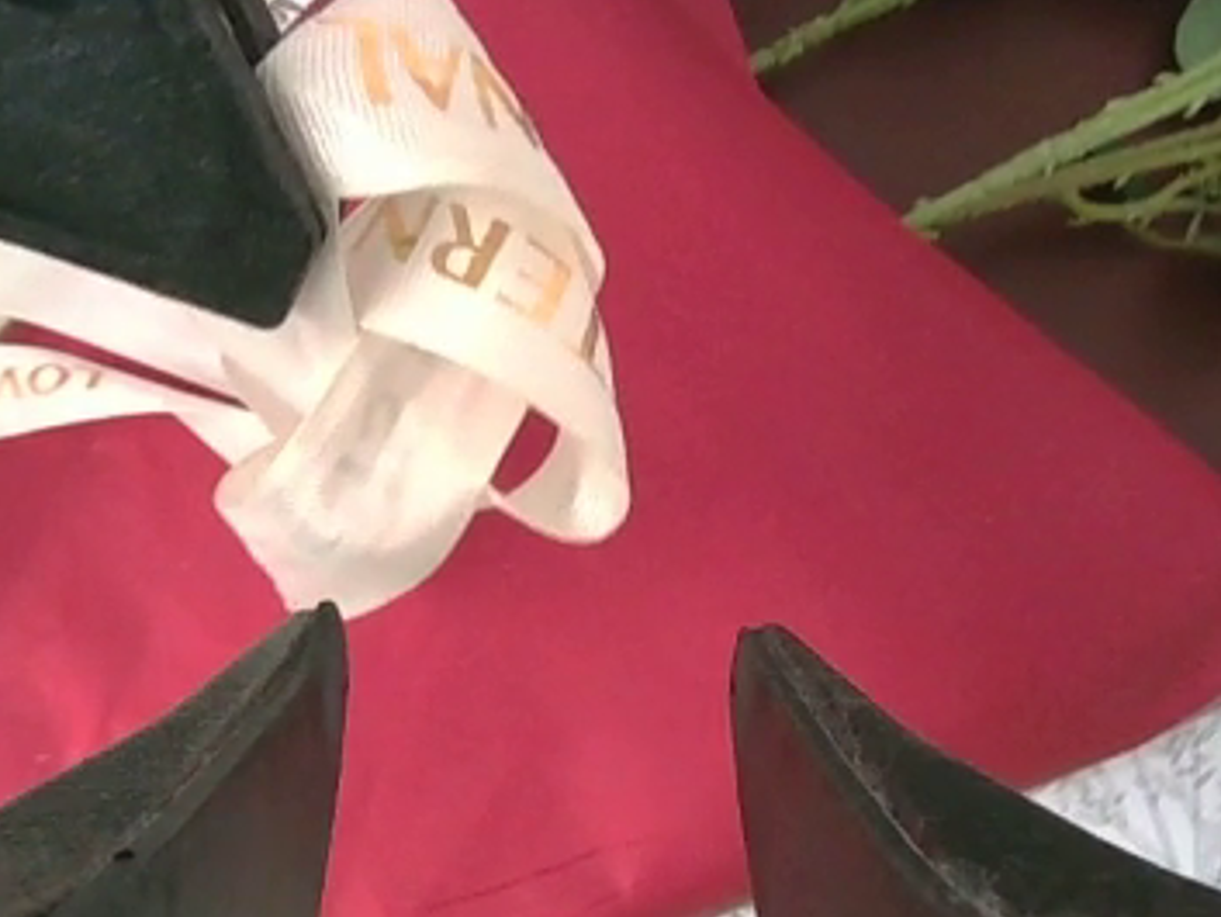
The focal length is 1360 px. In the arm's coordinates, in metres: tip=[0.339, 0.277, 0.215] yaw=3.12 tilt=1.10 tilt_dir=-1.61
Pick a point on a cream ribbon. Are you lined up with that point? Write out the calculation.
Cream ribbon: pixel (361, 420)
Where the gripper would land if it went straight down: (512, 730)
Offset right in the image ≈ -0.019 m
Offset up in the image ≈ 0.025 m
Image right, in the arm's axes = (cos(yaw), sin(yaw)) = (cos(3.12), sin(3.12)) = (-1.000, 0.022)
Image up, in the arm's axes = (-sin(yaw), cos(yaw)) = (-0.022, -1.000)
Move = offset right × image right + offset up × image up = -0.019 × (-1.000, 0.022) + 0.025 × (-0.022, -1.000) = (0.018, -0.025) m
Goal = tip + move = (0.339, 0.277) + (0.018, -0.025) = (0.357, 0.252) m
Length of the move = √(0.018² + (-0.025)²) = 0.031 m
Lined up (within 0.02 m)? 0.031 ≥ 0.02, so no
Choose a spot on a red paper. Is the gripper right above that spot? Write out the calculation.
Red paper: pixel (876, 472)
Where the gripper would land if it went straight down: (512, 730)
Offset right in the image ≈ 0.085 m
Offset up in the image ≈ 0.059 m
Image right, in the arm's axes = (cos(yaw), sin(yaw)) = (cos(3.12), sin(3.12)) = (-1.000, 0.022)
Image up, in the arm's axes = (-sin(yaw), cos(yaw)) = (-0.022, -1.000)
Move = offset right × image right + offset up × image up = 0.085 × (-1.000, 0.022) + 0.059 × (-0.022, -1.000) = (-0.086, -0.057) m
Goal = tip + move = (0.339, 0.277) + (-0.086, -0.057) = (0.253, 0.220) m
Length of the move = √((-0.086)² + (-0.057)²) = 0.103 m
Lined up (within 0.02 m)? 0.103 ≥ 0.02, so no
